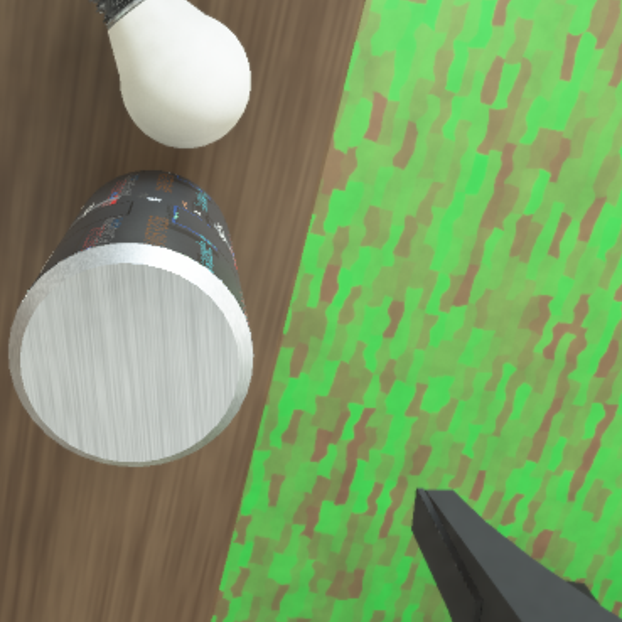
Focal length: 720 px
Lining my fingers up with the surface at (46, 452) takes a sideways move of 0.06 meters left.
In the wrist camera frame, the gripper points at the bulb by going up.
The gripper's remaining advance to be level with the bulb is 0.15 meters.
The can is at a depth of 0.19 meters.
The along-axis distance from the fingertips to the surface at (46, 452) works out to 0.20 meters.
